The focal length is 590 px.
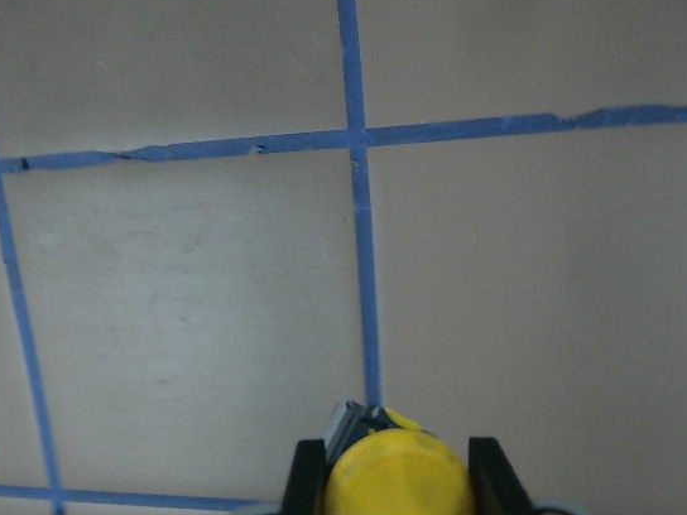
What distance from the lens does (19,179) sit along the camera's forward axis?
1.242 ft

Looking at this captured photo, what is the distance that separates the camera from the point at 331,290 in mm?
355

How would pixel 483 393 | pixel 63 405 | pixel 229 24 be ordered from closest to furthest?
pixel 229 24
pixel 483 393
pixel 63 405

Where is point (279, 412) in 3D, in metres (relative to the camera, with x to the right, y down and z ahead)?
(-0.041, 0.101, 0.381)

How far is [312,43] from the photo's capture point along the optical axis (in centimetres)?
32.3

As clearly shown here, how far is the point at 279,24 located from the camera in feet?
1.062

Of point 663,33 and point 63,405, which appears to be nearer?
point 663,33

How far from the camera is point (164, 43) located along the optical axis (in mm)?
339

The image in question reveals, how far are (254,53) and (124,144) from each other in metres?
0.099

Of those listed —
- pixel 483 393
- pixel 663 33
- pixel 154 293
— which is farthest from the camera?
pixel 154 293

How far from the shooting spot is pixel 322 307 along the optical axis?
358 millimetres

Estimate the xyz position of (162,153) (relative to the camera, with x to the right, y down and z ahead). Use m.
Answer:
(-0.109, -0.063, 0.355)

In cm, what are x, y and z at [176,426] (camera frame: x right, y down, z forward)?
(-11.4, 11.5, 40.0)

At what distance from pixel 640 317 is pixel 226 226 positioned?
9.60 inches

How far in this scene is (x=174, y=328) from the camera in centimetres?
38.2

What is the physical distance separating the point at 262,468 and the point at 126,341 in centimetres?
12.4

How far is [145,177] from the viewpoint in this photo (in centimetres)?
36.1

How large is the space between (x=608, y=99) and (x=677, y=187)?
0.194 feet

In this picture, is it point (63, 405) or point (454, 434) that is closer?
point (454, 434)

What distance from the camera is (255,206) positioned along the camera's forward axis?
0.351 metres

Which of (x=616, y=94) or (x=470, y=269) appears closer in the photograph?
(x=616, y=94)

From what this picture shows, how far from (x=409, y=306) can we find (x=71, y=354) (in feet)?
0.768
